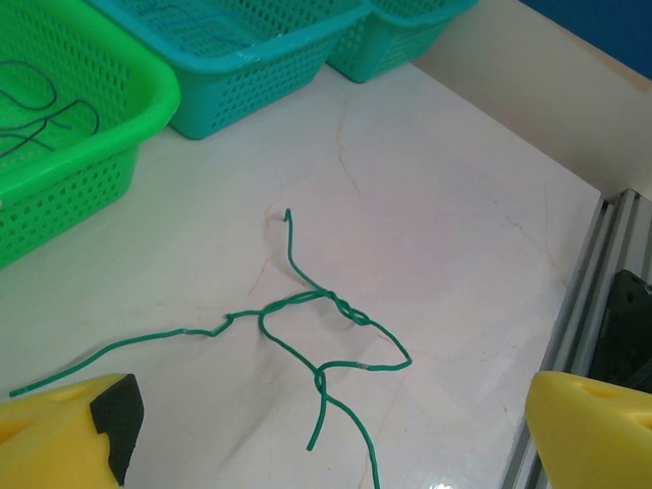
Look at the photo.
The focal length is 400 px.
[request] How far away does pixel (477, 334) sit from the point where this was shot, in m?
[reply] 0.340 m.
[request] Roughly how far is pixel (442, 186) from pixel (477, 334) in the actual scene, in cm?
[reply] 18.0 cm.
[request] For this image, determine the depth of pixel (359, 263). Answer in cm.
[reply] 34.8 cm.
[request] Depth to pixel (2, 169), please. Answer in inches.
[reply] 11.4 in.
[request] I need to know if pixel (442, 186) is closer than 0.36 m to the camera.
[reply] No.
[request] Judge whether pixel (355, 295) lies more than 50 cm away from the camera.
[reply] No.
